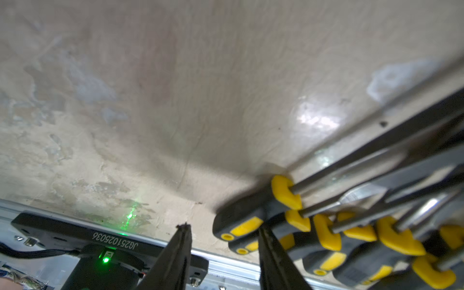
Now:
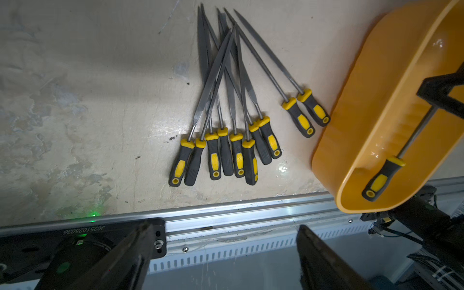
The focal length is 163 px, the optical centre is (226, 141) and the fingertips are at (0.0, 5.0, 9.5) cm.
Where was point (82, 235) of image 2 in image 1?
[111, 247]
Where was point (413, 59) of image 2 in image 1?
out of view
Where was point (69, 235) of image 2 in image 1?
[98, 243]
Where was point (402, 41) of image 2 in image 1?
out of view
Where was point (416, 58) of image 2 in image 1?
out of view
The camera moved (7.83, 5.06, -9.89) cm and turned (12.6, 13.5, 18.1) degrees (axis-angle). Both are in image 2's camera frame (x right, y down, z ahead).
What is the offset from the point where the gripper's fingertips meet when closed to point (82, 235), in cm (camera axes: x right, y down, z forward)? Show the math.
Match in image 1: (111, 247)
Lens distortion: small
With the camera's turn undone = (111, 247) rotated by (-12.6, -13.5, -18.1) degrees = (68, 404)
Parallax in y = 404 - 235 = 169 px
Pixels from centre = 404 - 141 = 263 px
Depth = (focal length * move down - pixels from centre * move ahead) / parallax = (163 * 5.06 - 263 * (-9.89)) / 169 = (824.78 - (-2601.07)) / 169 = 3425.85 / 169 = 20.3 cm
Right of the camera ≈ -18.0 cm
Down from the camera ≈ 11.1 cm
Offset = (right, down, depth) - fingertips = (-18.0, 11.1, 20.3) - (0.0, 5.0, 9.5) = (-18.0, 6.1, 10.8) cm
Between the fingers? no
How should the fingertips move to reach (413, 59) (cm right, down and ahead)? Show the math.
Match in image 1: out of view, so can't triangulate
Estimated depth ≈ 14.4 cm
Right of the camera ≈ 16.7 cm
Down from the camera ≈ -6.8 cm
Offset = (right, down, depth) - fingertips = (16.7, -6.8, 14.4) - (0.0, 5.0, 9.5) = (16.7, -11.8, 4.9) cm
Between the fingers? no
